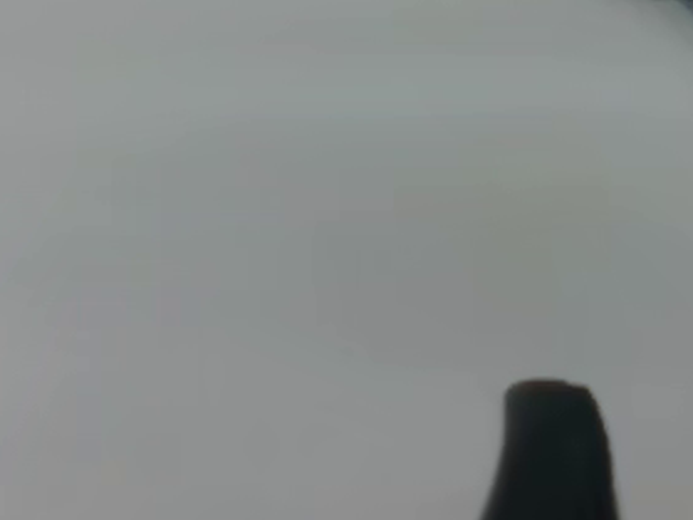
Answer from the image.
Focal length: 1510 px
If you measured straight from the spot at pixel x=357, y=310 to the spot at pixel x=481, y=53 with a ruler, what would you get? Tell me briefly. About 0.090 meters apart.
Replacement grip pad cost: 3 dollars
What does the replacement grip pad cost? 3 dollars
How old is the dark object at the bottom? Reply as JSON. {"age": null, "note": "can't tell from the photo"}
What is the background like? A plain, blurry grey surface
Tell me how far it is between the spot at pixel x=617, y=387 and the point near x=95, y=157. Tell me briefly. 0.158 meters
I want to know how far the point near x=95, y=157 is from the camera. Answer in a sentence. I'd estimate 0.430 meters.
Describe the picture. A blurry, plain grey surface fills the view, with a dark, rounded finger-like shape at the bottom right and a bit of something dark in the top right corner.
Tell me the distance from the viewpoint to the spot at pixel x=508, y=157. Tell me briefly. 0.422 meters, roughly.
